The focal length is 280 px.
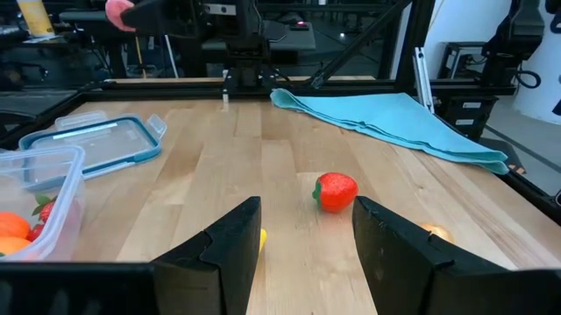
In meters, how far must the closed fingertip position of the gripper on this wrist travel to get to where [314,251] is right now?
0.18

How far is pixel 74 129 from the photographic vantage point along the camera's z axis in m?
0.47

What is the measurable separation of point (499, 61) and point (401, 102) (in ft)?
0.96

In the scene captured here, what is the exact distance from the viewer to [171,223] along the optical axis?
30.4 centimetres

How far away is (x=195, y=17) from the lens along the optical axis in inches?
12.18

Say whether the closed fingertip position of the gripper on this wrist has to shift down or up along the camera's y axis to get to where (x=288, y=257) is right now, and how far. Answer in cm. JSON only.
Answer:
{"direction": "down", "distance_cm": 7.3}

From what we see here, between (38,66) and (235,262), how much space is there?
3992mm

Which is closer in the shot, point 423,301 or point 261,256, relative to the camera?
point 423,301

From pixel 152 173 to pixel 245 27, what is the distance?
226 mm

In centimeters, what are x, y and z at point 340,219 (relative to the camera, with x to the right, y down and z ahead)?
(6.3, 6.5, 31.4)

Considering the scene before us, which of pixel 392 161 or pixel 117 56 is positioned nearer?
pixel 392 161

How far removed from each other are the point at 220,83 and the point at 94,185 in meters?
0.40

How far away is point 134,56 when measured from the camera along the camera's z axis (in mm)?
2241

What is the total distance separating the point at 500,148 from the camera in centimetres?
226.6

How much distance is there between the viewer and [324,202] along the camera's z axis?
0.31m

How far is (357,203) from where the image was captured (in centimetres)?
10.1

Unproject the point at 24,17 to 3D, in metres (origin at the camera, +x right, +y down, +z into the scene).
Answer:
(-1.470, -0.818, 1.606)

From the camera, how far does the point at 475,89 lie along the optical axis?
68.0cm

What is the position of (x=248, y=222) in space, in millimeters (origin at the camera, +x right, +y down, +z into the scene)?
(-10, 18, 81)

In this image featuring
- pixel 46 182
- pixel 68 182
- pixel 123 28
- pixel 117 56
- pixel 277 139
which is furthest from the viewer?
pixel 117 56

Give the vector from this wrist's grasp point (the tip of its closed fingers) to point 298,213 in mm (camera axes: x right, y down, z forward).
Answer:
(7, 40, 212)

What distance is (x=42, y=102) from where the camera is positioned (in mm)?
543

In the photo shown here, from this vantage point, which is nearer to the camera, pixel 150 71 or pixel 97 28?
pixel 97 28

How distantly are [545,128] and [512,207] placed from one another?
10.479 feet

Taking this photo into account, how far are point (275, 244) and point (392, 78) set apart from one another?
630mm

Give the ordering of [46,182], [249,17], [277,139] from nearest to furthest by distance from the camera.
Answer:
1. [249,17]
2. [46,182]
3. [277,139]

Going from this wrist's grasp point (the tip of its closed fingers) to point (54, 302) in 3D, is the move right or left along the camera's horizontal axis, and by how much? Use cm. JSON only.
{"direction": "left", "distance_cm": 3.9}
